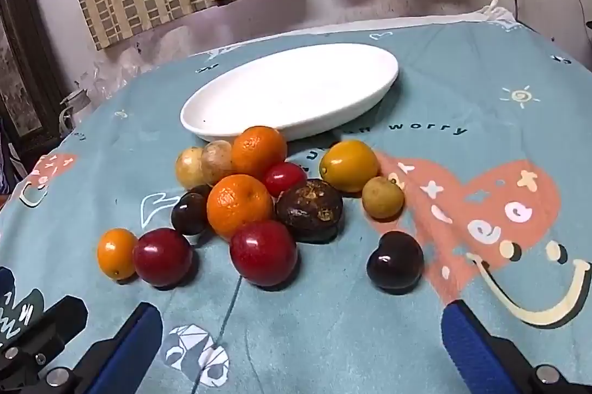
Using only one horizontal arrow key, which one, left or right, walks a crosshair from the small red fruit at pixel (264, 253) onto the dark cherry-like fruit at pixel (394, 268)? -> right
If a crop mistakenly cut the dark cherry-like fruit at pixel (394, 268) out of the photo, which half was removed, right or left? -> right
